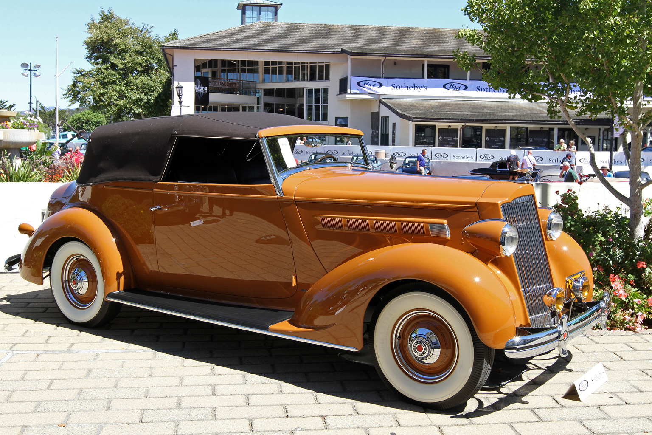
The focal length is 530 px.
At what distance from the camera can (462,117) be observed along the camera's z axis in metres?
32.3

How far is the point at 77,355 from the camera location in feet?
13.3

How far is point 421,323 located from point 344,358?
71cm

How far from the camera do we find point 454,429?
3.00 meters

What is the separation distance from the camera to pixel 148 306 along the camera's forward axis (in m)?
4.08

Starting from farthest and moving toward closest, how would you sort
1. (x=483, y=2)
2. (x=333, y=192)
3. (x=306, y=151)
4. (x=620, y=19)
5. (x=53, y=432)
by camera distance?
(x=483, y=2), (x=620, y=19), (x=306, y=151), (x=333, y=192), (x=53, y=432)

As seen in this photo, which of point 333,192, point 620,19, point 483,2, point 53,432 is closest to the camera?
point 53,432

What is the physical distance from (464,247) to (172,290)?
244cm

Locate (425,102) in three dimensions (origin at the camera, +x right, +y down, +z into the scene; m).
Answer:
(6.60, -7.62, 35.25)

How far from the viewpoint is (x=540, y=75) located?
604 centimetres

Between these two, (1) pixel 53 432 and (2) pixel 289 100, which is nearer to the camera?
(1) pixel 53 432

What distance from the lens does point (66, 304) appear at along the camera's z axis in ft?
15.5

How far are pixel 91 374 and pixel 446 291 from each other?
2501 millimetres

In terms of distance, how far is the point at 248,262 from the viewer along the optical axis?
3.97m

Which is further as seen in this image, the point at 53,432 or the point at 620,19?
the point at 620,19

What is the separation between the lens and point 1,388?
3.46 metres

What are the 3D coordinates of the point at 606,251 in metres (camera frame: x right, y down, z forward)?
(2.81, 0.34, 5.32)

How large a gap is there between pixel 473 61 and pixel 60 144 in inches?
1170

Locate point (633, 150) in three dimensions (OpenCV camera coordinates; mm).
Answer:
(3378, -738, 5828)

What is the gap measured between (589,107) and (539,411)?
14.0 ft

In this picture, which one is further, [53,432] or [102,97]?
[102,97]

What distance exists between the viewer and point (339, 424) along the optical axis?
304 cm

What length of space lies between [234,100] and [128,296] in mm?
38323
